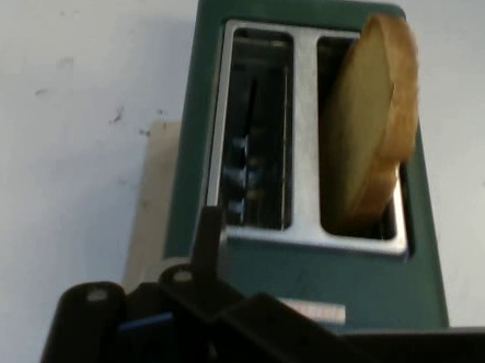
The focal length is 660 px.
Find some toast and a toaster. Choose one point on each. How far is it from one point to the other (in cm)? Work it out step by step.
Toast: at (376, 119), depth ≈ 30.7 cm
Toaster: at (188, 173), depth ≈ 31.9 cm
Gap across the image ≈ 9.2 cm
Depth gap = 31.9 - 30.7 = 1.2 cm
Straight-line distance = √(gap across the image² + depth gap²) = √(9.2² + 1.2²) = 9.3 cm
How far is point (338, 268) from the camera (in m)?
0.290
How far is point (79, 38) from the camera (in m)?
0.581
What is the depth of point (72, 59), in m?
0.564
